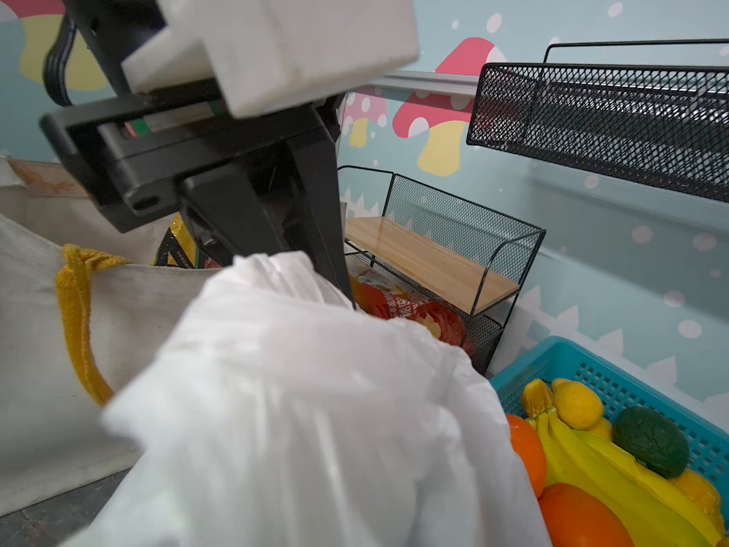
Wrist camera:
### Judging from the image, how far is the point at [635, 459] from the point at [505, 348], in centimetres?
22.5 centimetres

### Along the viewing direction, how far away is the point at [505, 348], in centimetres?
54.3 centimetres

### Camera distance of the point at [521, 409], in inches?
15.8 inches

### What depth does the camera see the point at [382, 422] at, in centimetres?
6.4 centimetres

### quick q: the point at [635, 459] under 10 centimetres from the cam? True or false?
False

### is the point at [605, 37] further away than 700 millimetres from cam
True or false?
False

